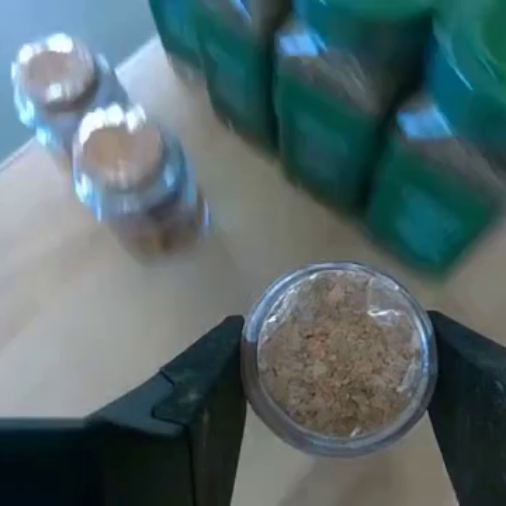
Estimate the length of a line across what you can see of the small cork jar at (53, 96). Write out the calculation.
Actual size ~ 3.8 cm
Endpoints: (27, 125), (94, 53)
Size in the image = sqrt((94 - 27)**2 + (125 - 53)**2) = 98 px
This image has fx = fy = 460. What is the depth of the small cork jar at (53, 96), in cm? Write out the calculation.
Depth = focal length * actual size / size in the image = 460 * 3.8 / 98 = 17.8 cm
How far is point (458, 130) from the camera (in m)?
0.115
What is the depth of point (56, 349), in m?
0.187
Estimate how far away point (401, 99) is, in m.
0.132
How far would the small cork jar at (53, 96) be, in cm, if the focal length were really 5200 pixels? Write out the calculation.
Depth = focal length * actual size / size in the image = 5200 * 3.8 / 98 = 201.6 cm
